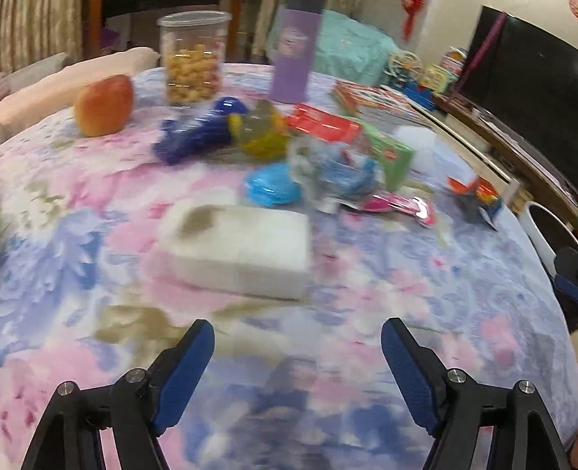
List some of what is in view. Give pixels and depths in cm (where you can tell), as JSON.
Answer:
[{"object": "clear snack jar", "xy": [192, 57]}, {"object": "apple", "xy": [104, 103], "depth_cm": 24.1}, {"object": "white tissue pack", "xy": [238, 248], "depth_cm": 14.6}, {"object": "TV", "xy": [570, 108]}, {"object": "blue wrapper", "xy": [190, 135], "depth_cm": 21.4}]

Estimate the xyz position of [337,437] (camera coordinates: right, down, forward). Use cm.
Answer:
(2.4, 10.0, 10.4)

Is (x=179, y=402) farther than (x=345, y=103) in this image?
No

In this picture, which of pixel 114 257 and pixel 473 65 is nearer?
pixel 114 257

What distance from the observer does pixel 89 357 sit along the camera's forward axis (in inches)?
4.27

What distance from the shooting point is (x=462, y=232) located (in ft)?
0.784

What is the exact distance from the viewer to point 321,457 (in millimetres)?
96

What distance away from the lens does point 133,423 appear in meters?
0.048

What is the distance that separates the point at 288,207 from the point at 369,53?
6.416 ft

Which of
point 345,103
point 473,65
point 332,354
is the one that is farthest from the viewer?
point 473,65

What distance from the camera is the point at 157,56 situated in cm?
162.8

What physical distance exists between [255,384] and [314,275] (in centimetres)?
8.1

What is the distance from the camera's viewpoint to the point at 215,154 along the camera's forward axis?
25.0cm

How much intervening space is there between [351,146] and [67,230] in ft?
0.819

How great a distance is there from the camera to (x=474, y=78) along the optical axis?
3.599 feet

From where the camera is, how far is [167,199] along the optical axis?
0.203 meters

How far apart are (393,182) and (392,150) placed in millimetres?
33

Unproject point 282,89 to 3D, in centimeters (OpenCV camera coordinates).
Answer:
(-1.1, -23.8, 39.5)
